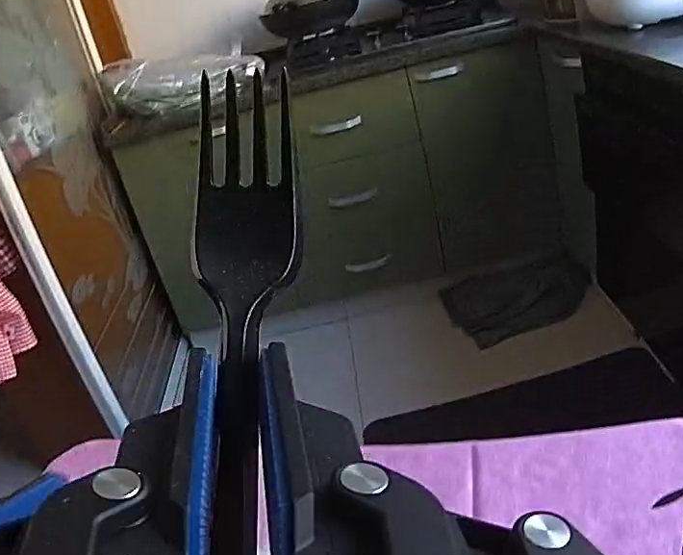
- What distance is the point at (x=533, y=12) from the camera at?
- 1645 mm.
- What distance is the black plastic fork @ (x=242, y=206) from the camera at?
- 140 mm.
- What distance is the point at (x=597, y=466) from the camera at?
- 393 mm.
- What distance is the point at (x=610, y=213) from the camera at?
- 1384 mm.
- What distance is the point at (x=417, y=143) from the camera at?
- 1672 mm.
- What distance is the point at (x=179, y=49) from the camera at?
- 1961 mm.
